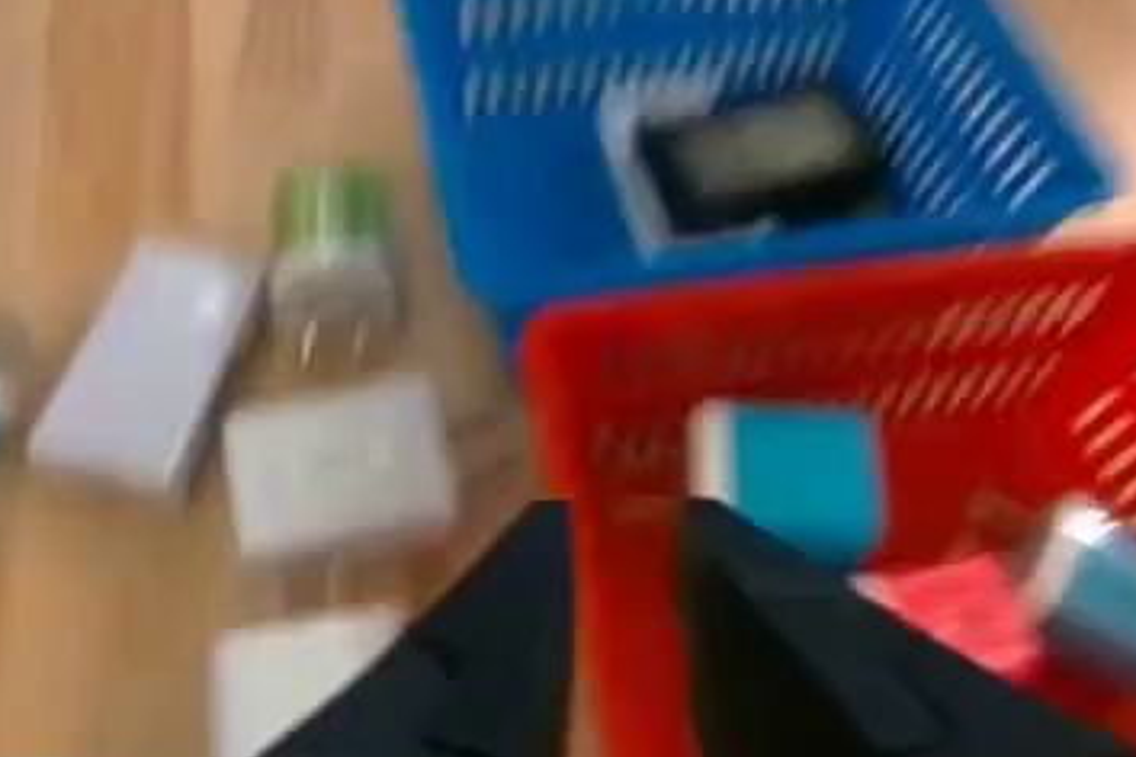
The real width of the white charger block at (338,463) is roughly 5 centimeters.
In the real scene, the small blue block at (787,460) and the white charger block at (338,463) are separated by 10 centimeters, point to point.
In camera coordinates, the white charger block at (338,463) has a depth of 23 centimeters.
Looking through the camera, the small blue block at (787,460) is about 22 centimeters away.
